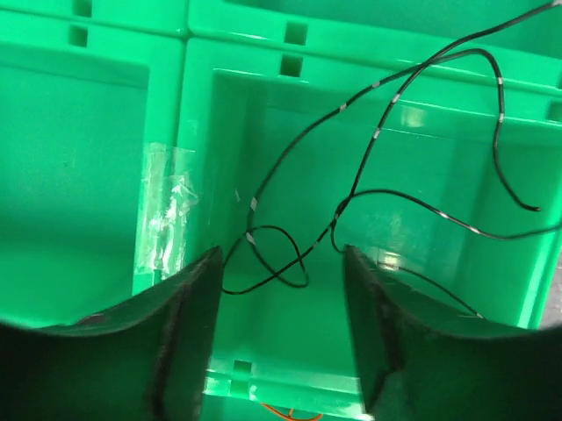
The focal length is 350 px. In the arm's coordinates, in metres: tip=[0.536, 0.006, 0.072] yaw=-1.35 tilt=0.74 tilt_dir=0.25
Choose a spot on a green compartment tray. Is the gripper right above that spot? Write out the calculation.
Green compartment tray: pixel (282, 354)
Going straight down, the gripper lands at: (284, 234)
Error right in the picture ≈ 0.001 m
Error up in the picture ≈ -0.042 m
Picture right, in the arm's axes = (cos(yaw), sin(yaw)) = (cos(-1.35), sin(-1.35)) = (0.219, -0.976)
Picture up, in the arm's axes = (-sin(yaw), cos(yaw)) = (0.976, 0.219)
Move = error right * picture right + error up * picture up = 0.001 * (0.219, -0.976) + (-0.042) * (0.976, 0.219) = (-0.041, -0.010) m
Goal = tip + move = (0.536, 0.006) + (-0.041, -0.010) = (0.495, -0.004) m
Distance to move = sqrt((-0.041)^2 + (-0.010)^2) = 0.042 m
Lined up (within 0.02 m)? 0.042 >= 0.02, so no
